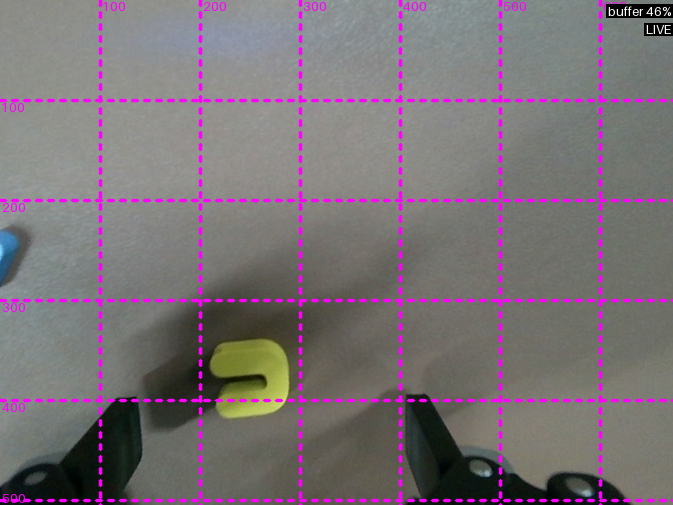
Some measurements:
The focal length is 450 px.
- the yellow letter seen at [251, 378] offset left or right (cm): left 0.6
